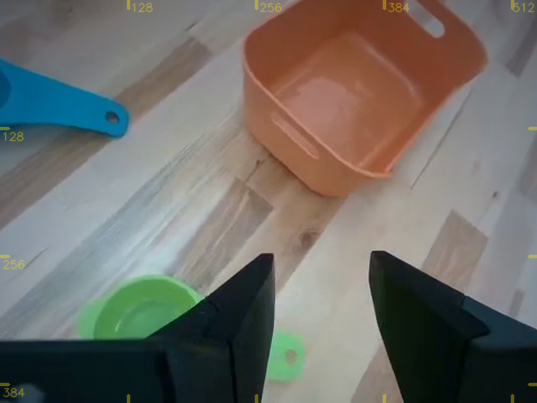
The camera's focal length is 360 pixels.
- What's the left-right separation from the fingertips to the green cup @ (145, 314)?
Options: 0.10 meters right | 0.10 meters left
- 0.10 meters left
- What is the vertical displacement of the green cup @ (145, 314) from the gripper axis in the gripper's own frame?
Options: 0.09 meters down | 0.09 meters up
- 0.09 meters down
